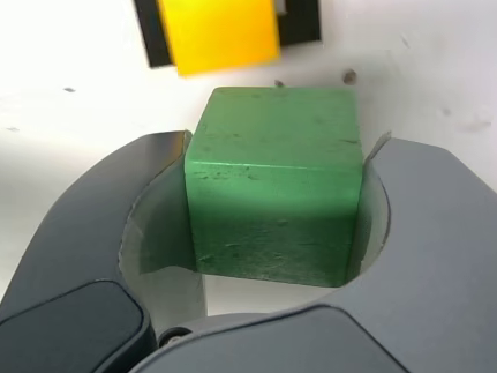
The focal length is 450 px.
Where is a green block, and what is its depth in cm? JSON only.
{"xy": [276, 218], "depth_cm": 10.8}
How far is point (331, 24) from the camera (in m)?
0.238
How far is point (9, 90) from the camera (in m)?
0.279
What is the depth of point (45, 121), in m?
0.288
